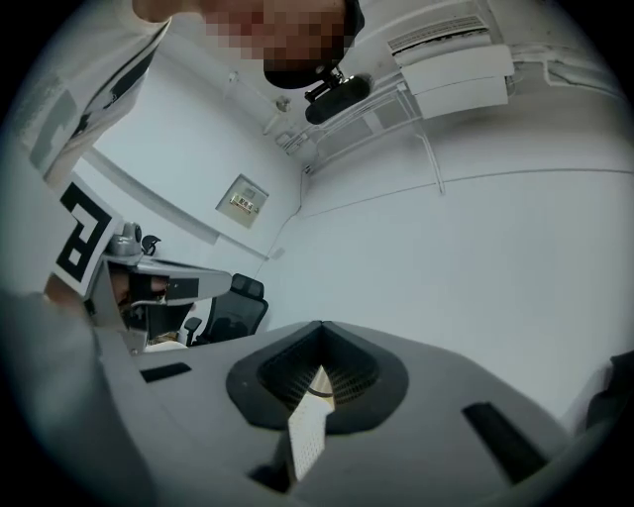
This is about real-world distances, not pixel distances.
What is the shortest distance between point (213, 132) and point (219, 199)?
2.958 feet

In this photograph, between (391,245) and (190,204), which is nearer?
(391,245)

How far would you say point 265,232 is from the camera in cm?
190.1

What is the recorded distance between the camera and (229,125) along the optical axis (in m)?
1.44

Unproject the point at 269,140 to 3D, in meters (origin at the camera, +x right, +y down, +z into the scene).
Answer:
(-0.728, -1.635, 1.877)

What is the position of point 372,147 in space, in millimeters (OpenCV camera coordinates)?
(676, -1280, 1589)

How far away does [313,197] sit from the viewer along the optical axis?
2.06 meters

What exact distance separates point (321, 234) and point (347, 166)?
1045mm

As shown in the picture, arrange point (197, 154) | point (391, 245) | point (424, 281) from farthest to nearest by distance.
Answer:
point (197, 154) > point (391, 245) > point (424, 281)

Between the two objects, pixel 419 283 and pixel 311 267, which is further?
pixel 311 267

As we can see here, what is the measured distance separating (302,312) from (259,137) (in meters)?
2.33

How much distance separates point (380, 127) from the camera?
1442 millimetres

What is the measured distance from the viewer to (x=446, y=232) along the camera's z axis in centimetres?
71.5

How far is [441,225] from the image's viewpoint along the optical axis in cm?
75.2

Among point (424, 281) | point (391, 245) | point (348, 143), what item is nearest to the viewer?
point (424, 281)

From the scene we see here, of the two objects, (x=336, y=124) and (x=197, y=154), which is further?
(x=336, y=124)

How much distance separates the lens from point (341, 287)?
3.533 ft

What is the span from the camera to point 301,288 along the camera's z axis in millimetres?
1366

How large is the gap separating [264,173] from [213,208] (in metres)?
0.83

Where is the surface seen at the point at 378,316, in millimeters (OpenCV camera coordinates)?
(352, 392, 797)

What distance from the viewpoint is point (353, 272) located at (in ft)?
3.50

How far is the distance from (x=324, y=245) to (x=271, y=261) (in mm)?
859

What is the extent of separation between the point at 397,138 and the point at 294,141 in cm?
138.1
